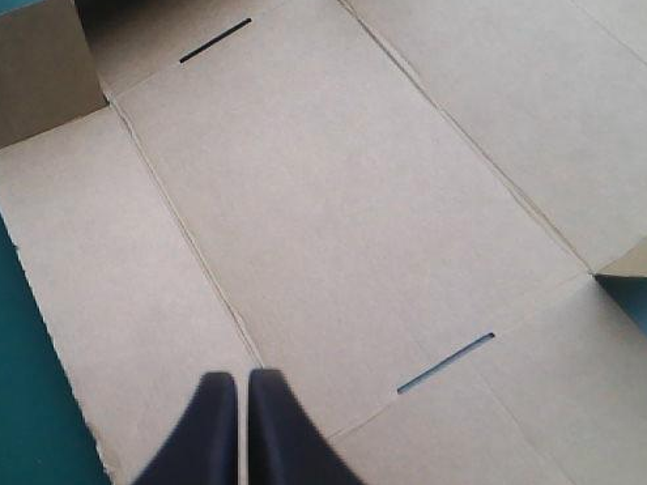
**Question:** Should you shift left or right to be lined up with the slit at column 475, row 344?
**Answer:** right

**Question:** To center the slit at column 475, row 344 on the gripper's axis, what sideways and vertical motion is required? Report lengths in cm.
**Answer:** right 12.9 centimetres / down 10.2 centimetres

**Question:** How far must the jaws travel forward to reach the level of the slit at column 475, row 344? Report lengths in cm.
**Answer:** 20.9 centimetres

